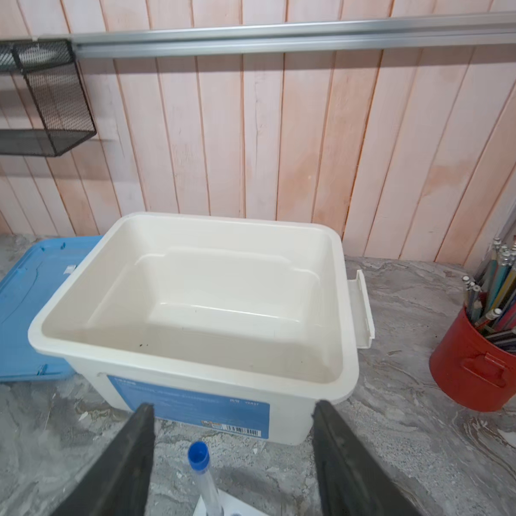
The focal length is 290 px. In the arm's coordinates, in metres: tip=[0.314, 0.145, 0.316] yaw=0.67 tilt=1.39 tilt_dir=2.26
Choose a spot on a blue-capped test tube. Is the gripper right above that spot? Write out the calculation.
Blue-capped test tube: at (202, 473)
Going straight down, the gripper lands: below the image
Offset right in the image ≈ -0.031 m
Offset up in the image ≈ 0.032 m
Image right, in the arm's axes = (cos(yaw), sin(yaw)) = (cos(0.67), sin(0.67)) = (0.784, 0.621)
Image up, in the arm's axes = (-sin(yaw), cos(yaw)) = (-0.621, 0.784)
Move = offset right · image right + offset up · image up = -0.031 · (0.784, 0.621) + 0.032 · (-0.621, 0.784) = (-0.044, 0.006) m
New position = tip + move = (0.314, 0.145) + (-0.044, 0.006) = (0.270, 0.151) m
Length of the move = √((-0.044)² + 0.006²) = 0.044 m
Lined up (within 0.02 m)? 0.044 ≥ 0.02, so no
